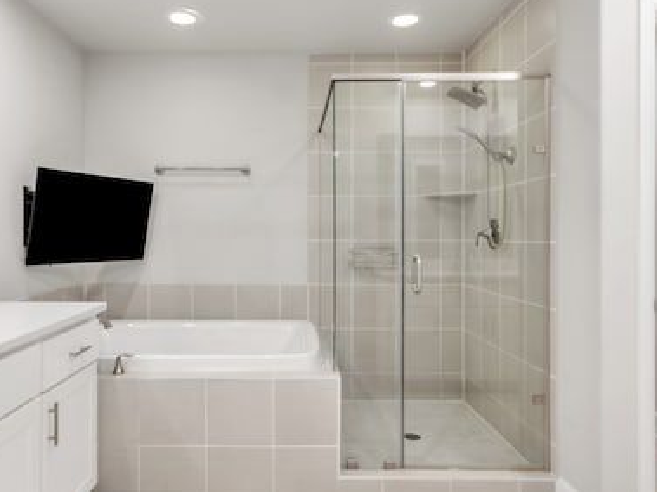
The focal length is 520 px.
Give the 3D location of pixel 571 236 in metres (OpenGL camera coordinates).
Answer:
(0.99, 0.04, -2.22)

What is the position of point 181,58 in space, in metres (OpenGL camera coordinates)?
(-1.01, 1.27, -3.46)

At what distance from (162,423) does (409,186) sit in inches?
62.0

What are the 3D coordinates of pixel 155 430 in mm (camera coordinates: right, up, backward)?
(-772, -818, -2243)

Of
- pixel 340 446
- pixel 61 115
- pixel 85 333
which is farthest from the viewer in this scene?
pixel 61 115

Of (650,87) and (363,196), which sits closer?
(650,87)

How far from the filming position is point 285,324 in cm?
336

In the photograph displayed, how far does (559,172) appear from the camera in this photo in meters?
2.31

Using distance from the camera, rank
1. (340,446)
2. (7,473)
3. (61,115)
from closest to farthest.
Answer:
(7,473) → (340,446) → (61,115)

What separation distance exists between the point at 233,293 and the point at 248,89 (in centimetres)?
139

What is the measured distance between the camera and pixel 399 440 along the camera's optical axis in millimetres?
2472

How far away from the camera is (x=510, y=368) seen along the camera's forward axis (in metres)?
2.65

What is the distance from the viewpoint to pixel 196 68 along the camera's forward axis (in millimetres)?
3467

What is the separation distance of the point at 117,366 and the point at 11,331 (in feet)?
2.72

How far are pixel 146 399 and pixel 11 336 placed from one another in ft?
3.04

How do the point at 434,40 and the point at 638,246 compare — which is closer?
the point at 638,246

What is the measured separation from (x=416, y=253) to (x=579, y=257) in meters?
0.68

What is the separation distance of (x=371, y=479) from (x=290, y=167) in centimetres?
204

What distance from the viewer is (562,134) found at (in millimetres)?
2286

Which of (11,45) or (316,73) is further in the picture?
(316,73)

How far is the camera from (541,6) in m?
2.51

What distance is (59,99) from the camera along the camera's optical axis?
3026 mm

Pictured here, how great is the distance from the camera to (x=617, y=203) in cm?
203
